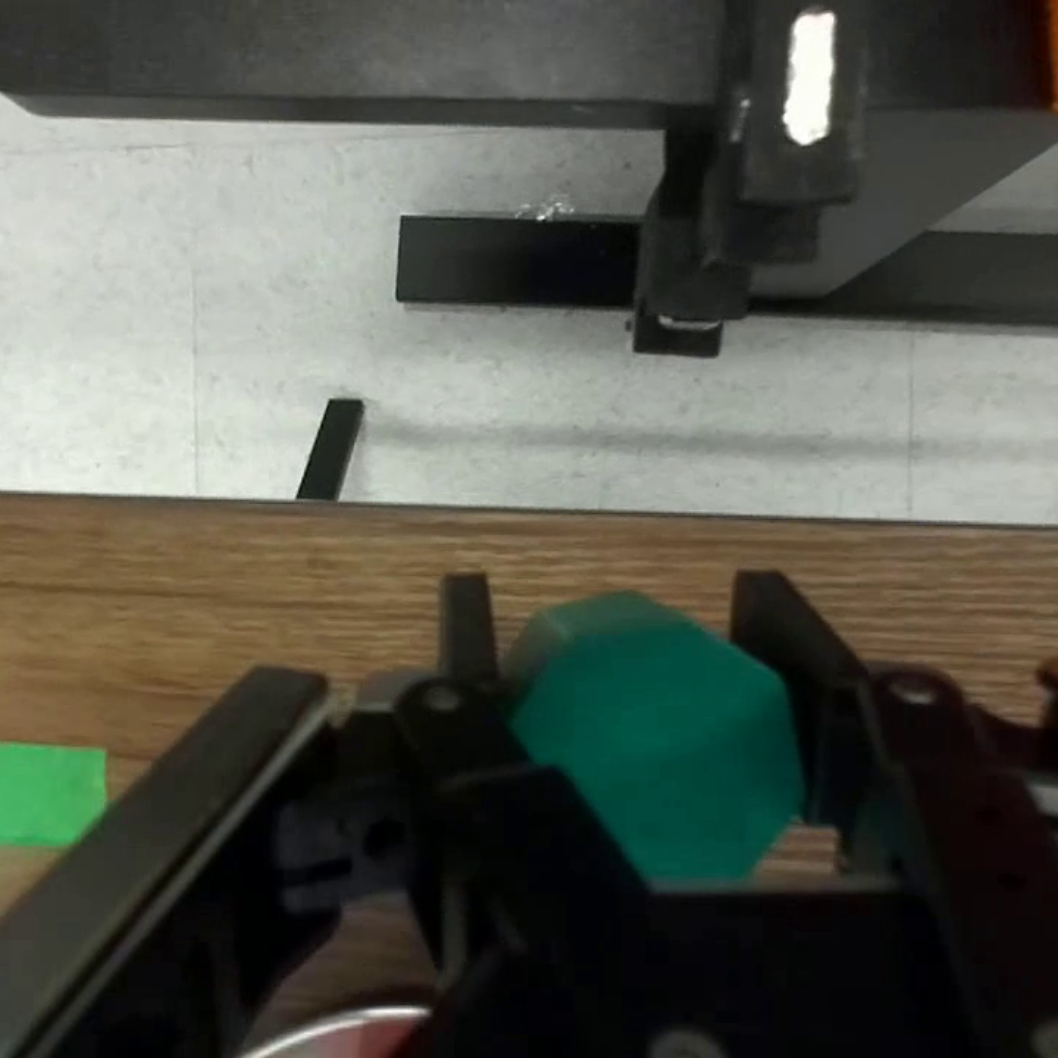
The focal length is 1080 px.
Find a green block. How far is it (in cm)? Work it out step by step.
Pixel: (651, 714)
Endpoints: (554, 608), (772, 842)
Size in pixels = √((772 - 554)² + (842 - 608)²) = 320 px
Physical size ≈ 4.3 cm
Depth = focal length · physical size / size in pixels = 1080 · 4.3 / 320 = 14.5 cm
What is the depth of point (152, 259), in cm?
94.6
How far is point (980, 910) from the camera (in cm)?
8.4
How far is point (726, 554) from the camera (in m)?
0.232
